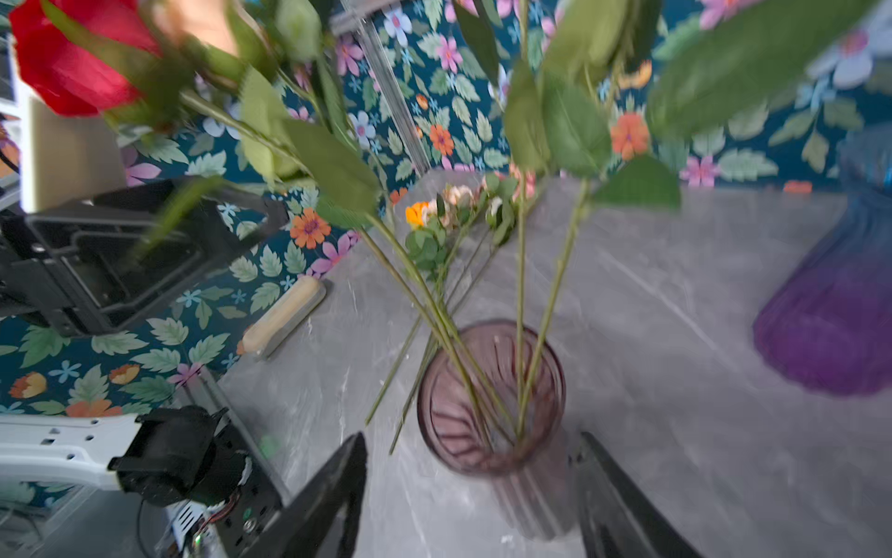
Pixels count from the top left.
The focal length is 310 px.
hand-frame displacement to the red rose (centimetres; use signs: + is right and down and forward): (-15.1, -9.2, +8.3)
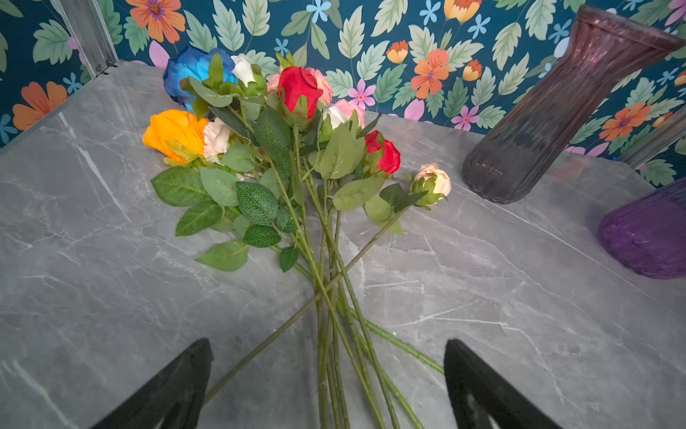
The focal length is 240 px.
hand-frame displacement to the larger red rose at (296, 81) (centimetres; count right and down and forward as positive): (-3.9, -9.3, +24.4)
